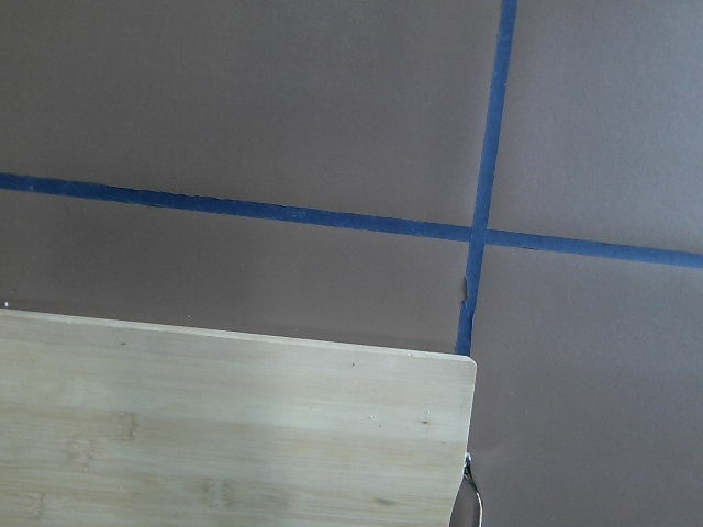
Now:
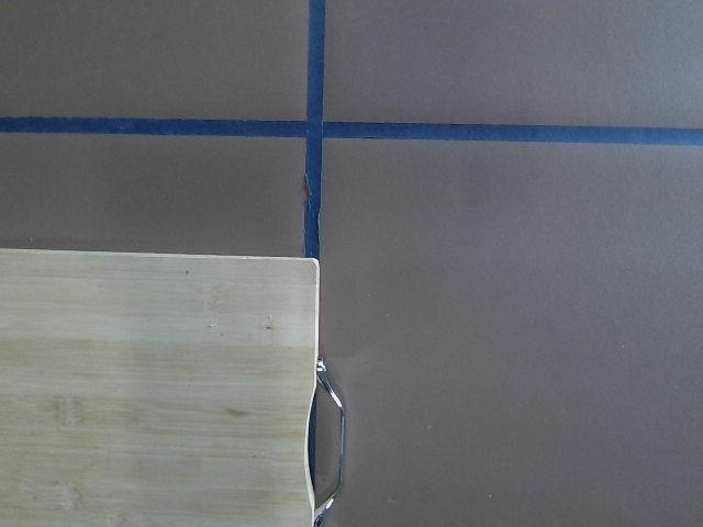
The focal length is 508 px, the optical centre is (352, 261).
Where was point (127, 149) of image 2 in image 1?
[299, 238]
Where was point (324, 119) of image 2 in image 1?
[489, 226]
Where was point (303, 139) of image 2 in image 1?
[467, 244]
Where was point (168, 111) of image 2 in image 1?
[343, 205]
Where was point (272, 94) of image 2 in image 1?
[443, 200]
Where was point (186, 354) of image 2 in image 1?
[342, 443]
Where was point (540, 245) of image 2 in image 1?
[668, 358]
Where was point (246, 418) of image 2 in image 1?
[393, 508]
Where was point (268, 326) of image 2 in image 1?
[425, 421]
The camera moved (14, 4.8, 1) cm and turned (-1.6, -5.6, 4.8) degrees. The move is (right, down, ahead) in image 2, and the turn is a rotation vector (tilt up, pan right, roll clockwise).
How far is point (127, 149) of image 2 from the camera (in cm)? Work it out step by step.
Same point in image 1: (299, 238)
Lens distortion: small
With the camera's turn undone = (299, 238) rotated by (1.6, 5.6, -4.8) degrees = (346, 226)
Parallax in x = 346 - 127 = 219 px
Pixels from centre = 346 - 352 = -6 px
Depth = (focal length · move right - pixels from centre · move ahead) / parallax = (508 · 14 - (-6) · 1) / 219 = (7112 - (-6)) / 219 = 7118 / 219 = 32.5 cm
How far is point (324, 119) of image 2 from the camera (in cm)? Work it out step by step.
Same point in image 1: (489, 226)
Lens distortion: small
With the camera's turn undone = (489, 226) rotated by (1.6, 5.6, -4.8) degrees = (540, 197)
Parallax in x = 540 - 324 = 216 px
Pixels from centre = 540 - 352 = 188 px
Depth = (focal length · move right - pixels from centre · move ahead) / parallax = (508 · 14 - 188 · 1) / 216 = (7112 - 188) / 216 = 6924 / 216 = 32.1 cm
